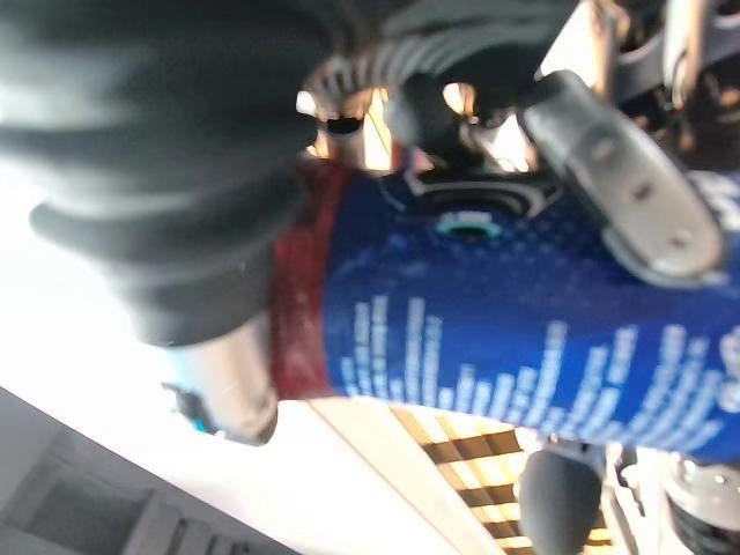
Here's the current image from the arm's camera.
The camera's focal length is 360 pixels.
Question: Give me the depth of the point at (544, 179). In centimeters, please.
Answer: 8.7

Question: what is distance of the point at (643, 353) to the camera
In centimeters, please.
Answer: 7.7

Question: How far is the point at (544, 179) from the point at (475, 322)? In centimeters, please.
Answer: 3.8

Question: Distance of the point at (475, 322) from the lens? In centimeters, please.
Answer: 9.1

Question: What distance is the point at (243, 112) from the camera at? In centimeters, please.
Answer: 5.5

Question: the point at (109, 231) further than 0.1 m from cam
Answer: no

